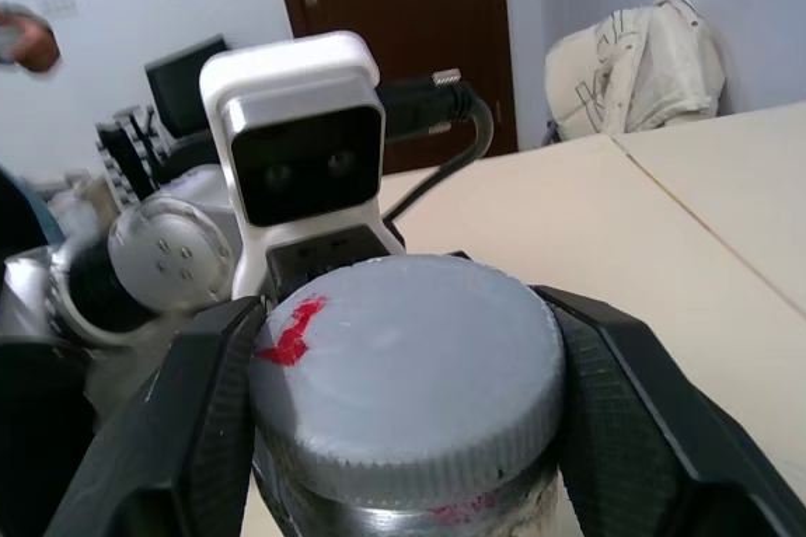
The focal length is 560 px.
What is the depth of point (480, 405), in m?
0.074
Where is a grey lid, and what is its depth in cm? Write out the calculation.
Location: (407, 387)
Opposite edges: (250, 382), (562, 382)
Size in the image = 562 - 250 = 312 px
Real size ≈ 4.5 cm
Distance from the camera = focal length · real size / size in the image = 560 · 4.5 / 312 = 8.1 cm
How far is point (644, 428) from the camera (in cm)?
6.2
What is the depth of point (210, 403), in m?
0.069
